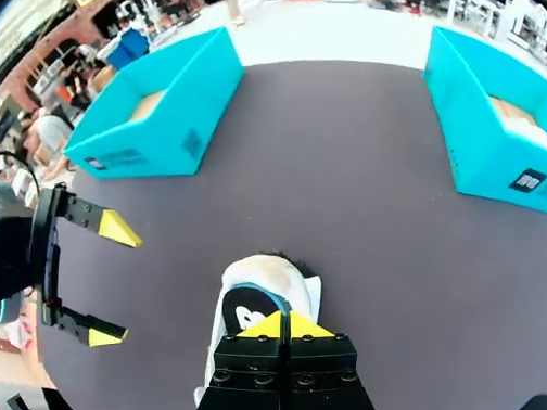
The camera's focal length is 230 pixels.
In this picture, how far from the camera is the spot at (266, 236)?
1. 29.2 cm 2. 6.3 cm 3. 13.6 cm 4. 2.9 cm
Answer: 1.
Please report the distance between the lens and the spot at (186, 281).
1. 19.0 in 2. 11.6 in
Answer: 2.
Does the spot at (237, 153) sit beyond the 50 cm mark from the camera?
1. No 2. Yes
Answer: 1.
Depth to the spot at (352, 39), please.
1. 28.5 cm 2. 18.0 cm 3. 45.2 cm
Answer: 3.
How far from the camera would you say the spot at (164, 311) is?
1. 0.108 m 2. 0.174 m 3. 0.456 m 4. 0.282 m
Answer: 4.
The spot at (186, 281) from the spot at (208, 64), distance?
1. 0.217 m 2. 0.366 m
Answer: 2.
